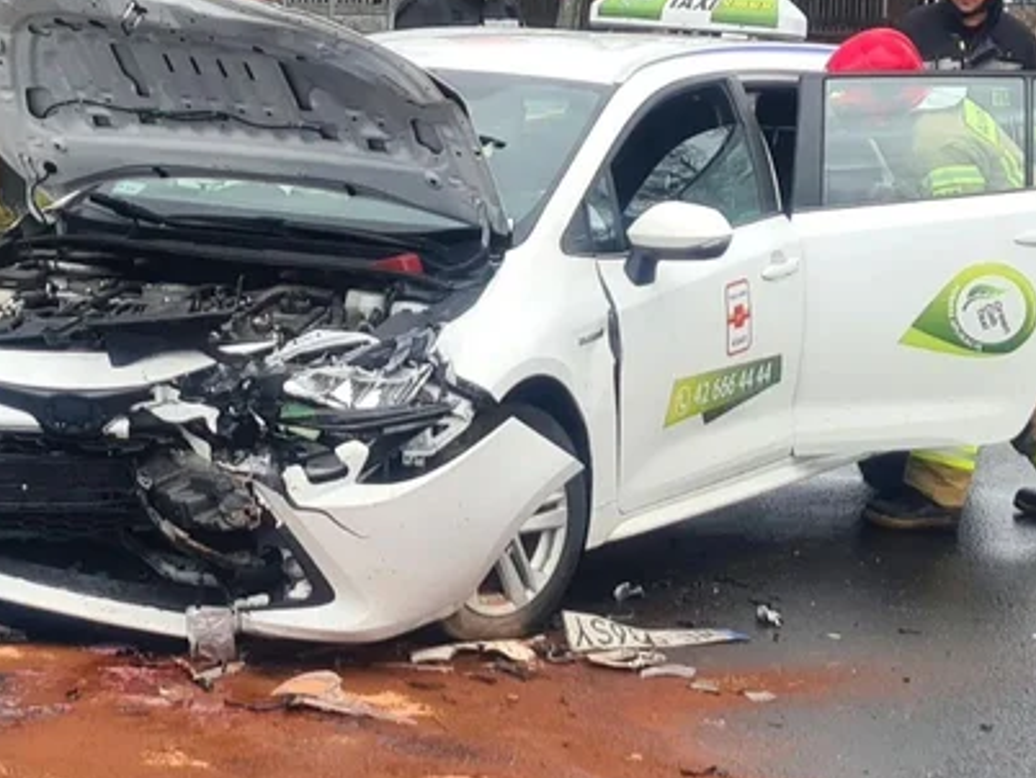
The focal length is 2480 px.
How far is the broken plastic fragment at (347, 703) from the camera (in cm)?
592.6
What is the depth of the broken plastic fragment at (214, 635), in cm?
597.3
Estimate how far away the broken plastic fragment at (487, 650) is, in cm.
633.2
